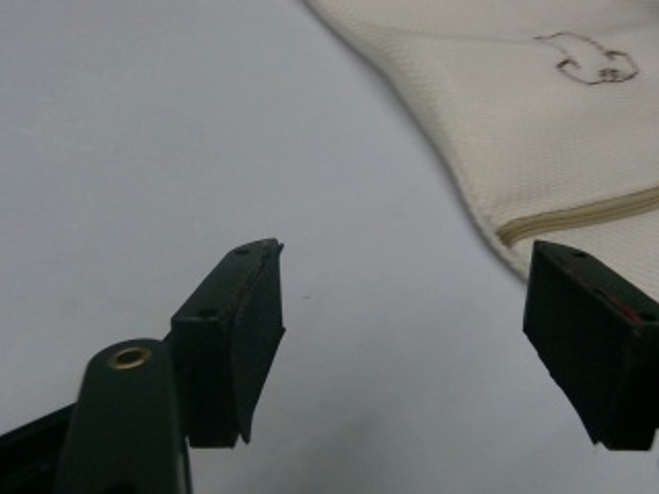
depth of the spot at pixel (478, 206): 0.203 m.
depth at the spot at pixel (550, 147): 0.228 m.
the spot at pixel (452, 132) / the spot at pixel (478, 206) distance: 0.049 m.
range to the spot at pixel (202, 346): 0.073 m.
